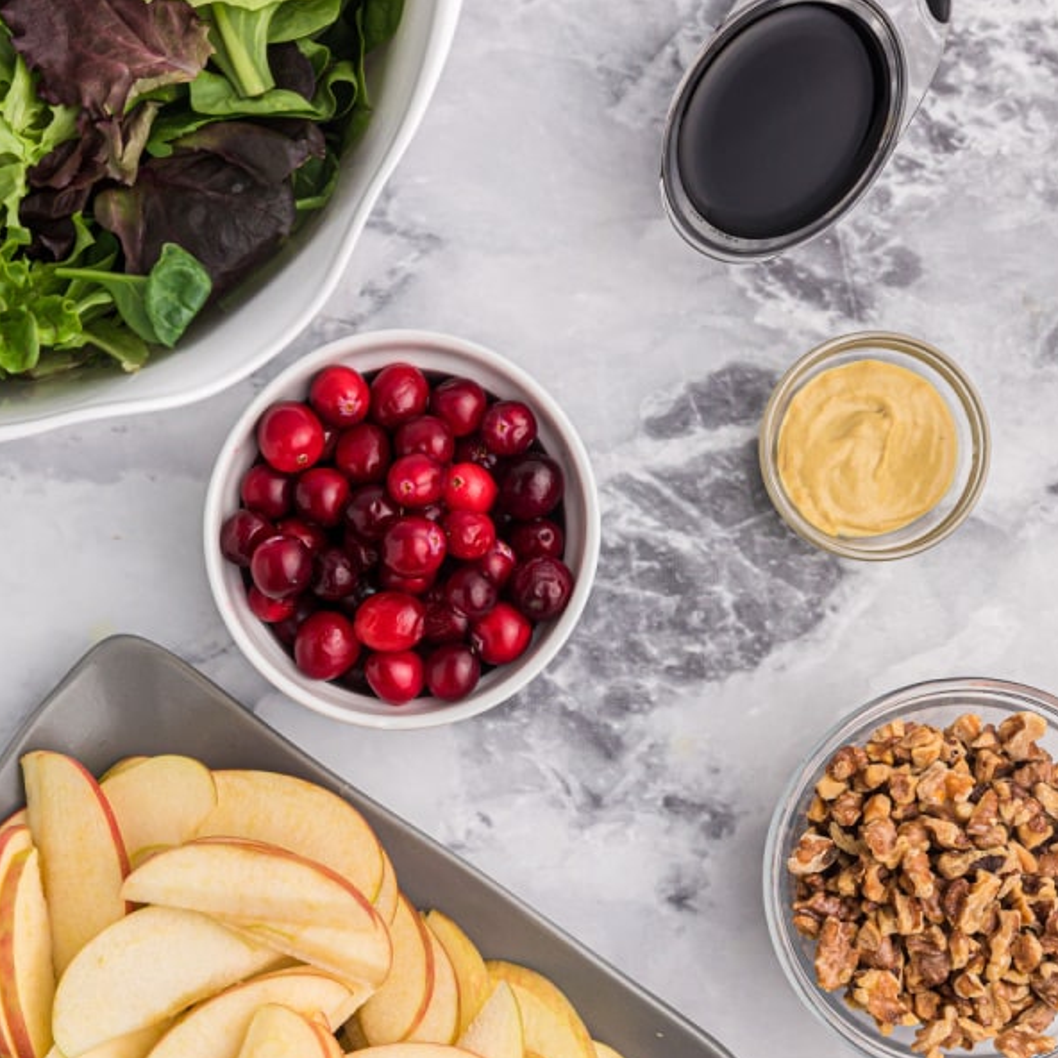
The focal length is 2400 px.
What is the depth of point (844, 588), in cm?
65.5
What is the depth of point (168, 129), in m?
0.543
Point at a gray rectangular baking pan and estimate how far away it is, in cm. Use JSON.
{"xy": [503, 926], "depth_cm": 64.1}
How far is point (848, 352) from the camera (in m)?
0.644
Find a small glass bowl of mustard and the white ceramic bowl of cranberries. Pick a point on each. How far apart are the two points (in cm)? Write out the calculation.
Small glass bowl of mustard: at (874, 447), depth ≈ 63.7 cm
White ceramic bowl of cranberries: at (403, 528), depth ≈ 59.7 cm
Gap in the image plane ≈ 12.8 cm
Depth gap = 63.7 - 59.7 = 4.0 cm
Total distance = √(gap in the image plane² + depth gap²) = √(12.8² + 4.0²) = 13.4 cm
